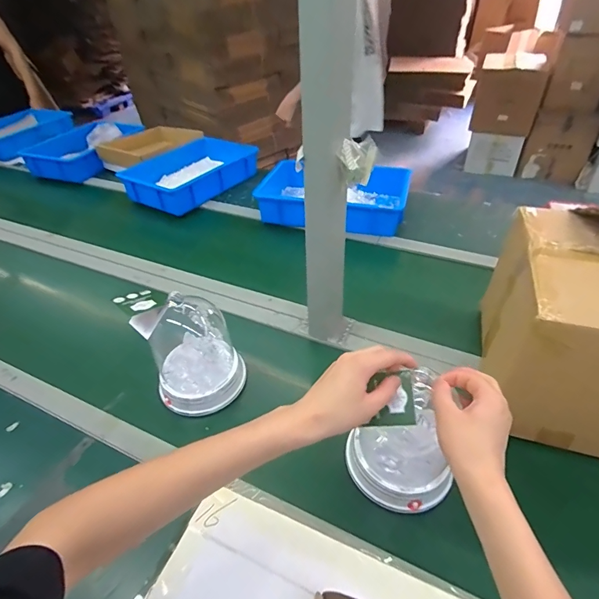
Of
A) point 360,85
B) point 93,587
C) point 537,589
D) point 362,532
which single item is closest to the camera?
point 537,589

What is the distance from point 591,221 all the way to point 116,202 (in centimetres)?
142.4

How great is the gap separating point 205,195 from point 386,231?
1.890 ft

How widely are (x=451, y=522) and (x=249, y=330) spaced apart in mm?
473

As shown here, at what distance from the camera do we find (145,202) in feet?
4.09

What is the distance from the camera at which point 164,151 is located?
1342mm

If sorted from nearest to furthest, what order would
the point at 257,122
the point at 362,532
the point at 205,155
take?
the point at 362,532 < the point at 205,155 < the point at 257,122

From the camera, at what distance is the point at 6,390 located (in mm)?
711

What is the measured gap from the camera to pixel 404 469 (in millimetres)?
540

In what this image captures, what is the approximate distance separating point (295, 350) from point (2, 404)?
53.6 cm

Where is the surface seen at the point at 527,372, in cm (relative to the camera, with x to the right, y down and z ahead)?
(30.2, 9.7, 51.2)

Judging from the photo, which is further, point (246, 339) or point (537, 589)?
point (246, 339)

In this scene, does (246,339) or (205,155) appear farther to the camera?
(205,155)

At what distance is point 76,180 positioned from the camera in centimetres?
147.3

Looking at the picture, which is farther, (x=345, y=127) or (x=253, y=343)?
(x=253, y=343)

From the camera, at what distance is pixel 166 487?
36.4 centimetres

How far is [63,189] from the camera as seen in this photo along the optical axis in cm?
152.3

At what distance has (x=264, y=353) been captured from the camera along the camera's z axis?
2.639 feet

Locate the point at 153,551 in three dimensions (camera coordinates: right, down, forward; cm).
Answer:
(-18.9, 32.6, 50.2)

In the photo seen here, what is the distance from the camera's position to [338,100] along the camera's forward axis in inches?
20.17

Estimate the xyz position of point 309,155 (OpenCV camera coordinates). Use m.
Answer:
(0.013, -0.200, 0.541)

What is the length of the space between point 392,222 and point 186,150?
2.731 feet

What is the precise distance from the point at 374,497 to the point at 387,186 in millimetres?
939
